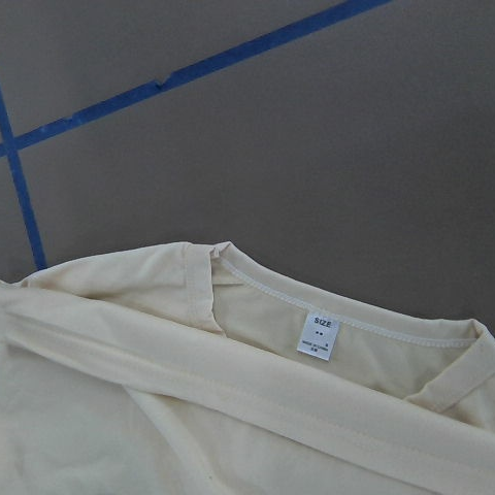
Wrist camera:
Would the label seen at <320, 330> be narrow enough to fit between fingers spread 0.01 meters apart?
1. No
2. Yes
1.
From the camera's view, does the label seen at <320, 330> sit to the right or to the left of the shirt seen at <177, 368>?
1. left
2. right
2.
